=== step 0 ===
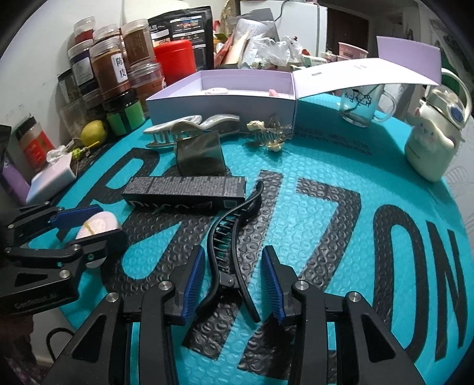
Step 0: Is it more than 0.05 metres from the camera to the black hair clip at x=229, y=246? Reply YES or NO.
YES.
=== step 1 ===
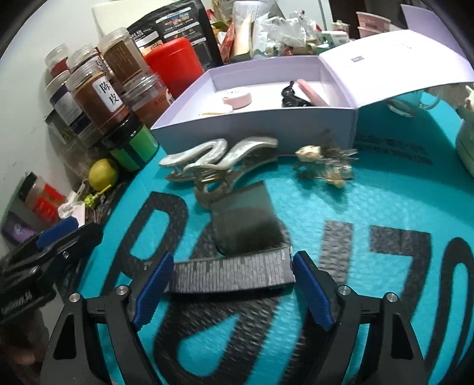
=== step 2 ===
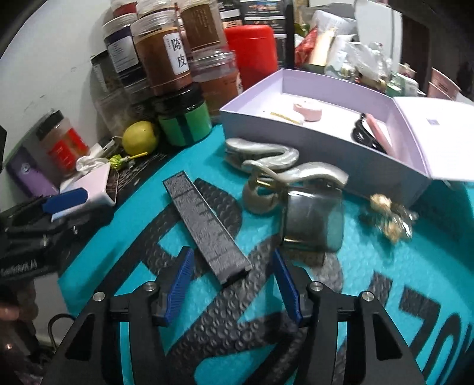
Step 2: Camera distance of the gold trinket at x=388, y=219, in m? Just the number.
0.116
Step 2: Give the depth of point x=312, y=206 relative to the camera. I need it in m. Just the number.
0.118
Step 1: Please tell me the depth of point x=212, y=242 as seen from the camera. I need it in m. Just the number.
0.153
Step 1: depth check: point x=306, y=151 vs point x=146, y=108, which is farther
point x=146, y=108
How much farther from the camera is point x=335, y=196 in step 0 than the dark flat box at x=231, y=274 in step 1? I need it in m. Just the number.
0.045
